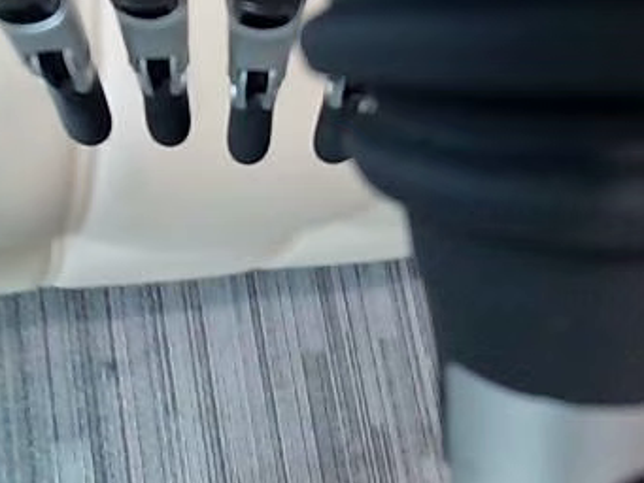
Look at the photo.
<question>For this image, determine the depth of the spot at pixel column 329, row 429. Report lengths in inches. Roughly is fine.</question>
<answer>Approx. 26 inches.</answer>
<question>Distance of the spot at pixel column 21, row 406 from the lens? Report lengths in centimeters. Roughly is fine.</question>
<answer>Approx. 51 centimeters.</answer>
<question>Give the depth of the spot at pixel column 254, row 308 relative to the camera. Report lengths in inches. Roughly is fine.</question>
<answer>Approx. 25 inches.</answer>
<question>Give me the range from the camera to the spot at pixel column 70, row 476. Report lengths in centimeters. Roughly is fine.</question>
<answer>Approx. 52 centimeters.</answer>
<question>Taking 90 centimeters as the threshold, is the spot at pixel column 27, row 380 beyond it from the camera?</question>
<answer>No.</answer>
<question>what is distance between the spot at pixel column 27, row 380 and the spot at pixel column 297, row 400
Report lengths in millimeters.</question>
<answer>Approx. 289 millimeters.</answer>
